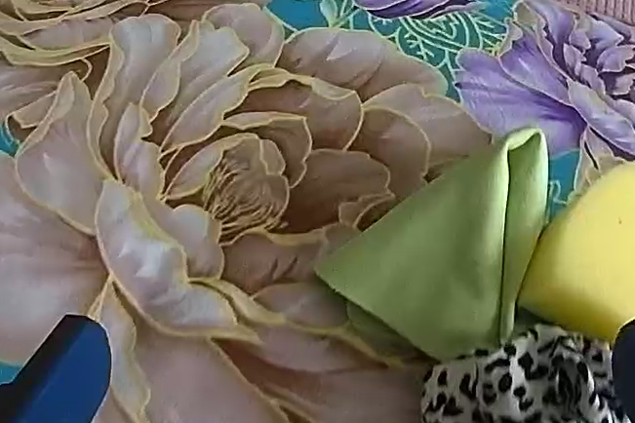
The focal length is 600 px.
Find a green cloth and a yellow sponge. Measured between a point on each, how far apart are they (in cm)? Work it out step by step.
Green cloth: pixel (438, 270), depth ≈ 20.2 cm
Yellow sponge: pixel (616, 256), depth ≈ 18.9 cm
Difference across the image ≈ 6.1 cm
Depth difference = 20.2 - 18.9 = 1.3 cm
Distance = √(difference across the image² + depth difference²) = √(6.1² + 1.3²) = 6.2 cm
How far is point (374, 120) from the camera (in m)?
0.29
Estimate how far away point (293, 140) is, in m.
0.28
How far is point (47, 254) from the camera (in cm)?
23.4
